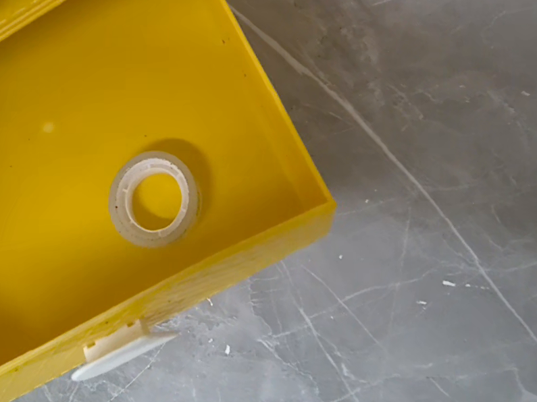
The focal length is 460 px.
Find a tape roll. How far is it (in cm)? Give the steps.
Pixel: (152, 163)
Endpoints: (109, 199), (198, 199)
Apparent size = 198 − 109 = 89 px
True size ≈ 4.1 cm
Distance = focal length × true size ÷ apparent size = 460 × 4.1 ÷ 89 = 21.2 cm
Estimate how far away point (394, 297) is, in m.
0.25
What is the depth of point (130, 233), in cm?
20.4
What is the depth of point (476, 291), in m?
0.24
